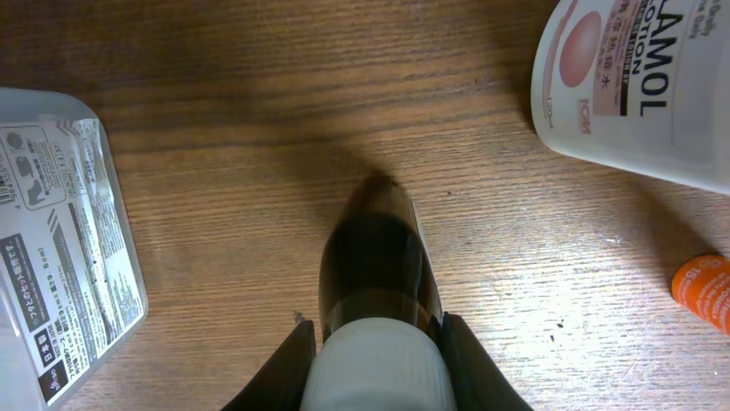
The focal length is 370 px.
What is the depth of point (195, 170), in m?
0.165
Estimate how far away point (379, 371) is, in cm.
6.5
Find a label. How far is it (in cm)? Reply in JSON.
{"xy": [47, 164], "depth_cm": 12.8}
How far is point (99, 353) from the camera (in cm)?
14.3
